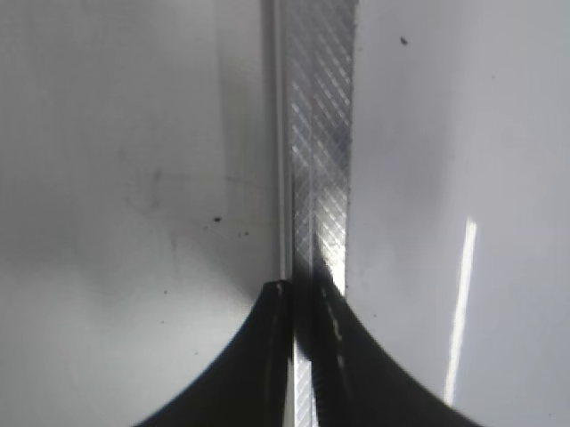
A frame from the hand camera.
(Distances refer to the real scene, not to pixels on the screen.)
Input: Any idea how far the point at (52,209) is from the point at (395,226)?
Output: 91 mm
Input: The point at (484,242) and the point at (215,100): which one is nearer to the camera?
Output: the point at (215,100)
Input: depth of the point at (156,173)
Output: 110 mm
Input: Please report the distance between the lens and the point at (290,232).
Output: 116 mm
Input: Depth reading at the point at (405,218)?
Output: 127 mm
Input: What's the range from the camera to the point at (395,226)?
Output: 127 mm
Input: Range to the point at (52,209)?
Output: 108 mm
